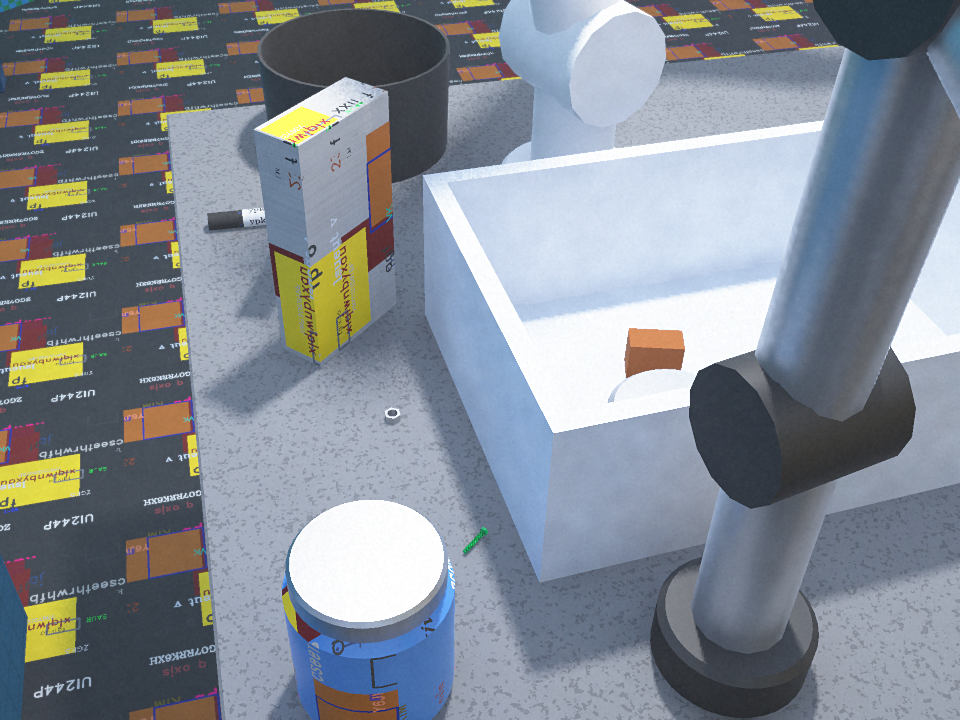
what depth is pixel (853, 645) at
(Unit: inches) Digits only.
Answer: 22.6
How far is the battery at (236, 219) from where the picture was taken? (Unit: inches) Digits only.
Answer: 34.0
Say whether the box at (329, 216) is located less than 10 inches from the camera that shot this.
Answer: No.
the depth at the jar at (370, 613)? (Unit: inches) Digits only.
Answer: 18.3
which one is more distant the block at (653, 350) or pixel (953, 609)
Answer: block at (653, 350)
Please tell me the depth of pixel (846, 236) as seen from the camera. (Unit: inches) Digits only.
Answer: 14.4
